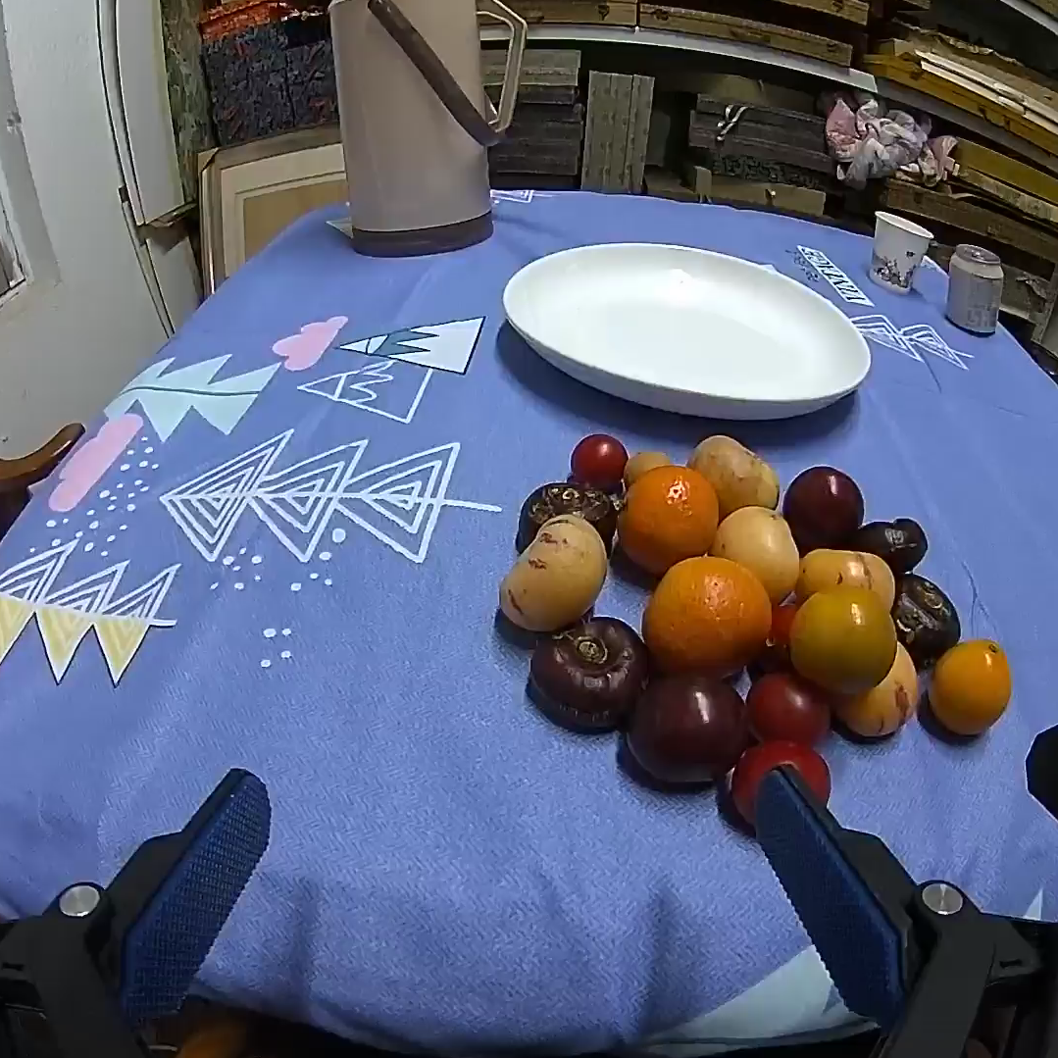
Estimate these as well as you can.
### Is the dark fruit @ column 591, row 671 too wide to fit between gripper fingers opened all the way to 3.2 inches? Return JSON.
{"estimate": false}

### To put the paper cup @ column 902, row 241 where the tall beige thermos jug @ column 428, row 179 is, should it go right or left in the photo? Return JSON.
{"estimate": "left"}

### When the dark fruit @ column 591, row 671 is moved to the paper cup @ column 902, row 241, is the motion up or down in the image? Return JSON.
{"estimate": "up"}

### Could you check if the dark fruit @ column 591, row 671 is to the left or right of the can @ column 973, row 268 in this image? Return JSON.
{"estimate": "left"}

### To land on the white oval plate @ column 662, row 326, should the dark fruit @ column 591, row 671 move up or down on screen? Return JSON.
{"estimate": "up"}

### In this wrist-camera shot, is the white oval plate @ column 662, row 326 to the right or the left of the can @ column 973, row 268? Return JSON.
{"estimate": "left"}

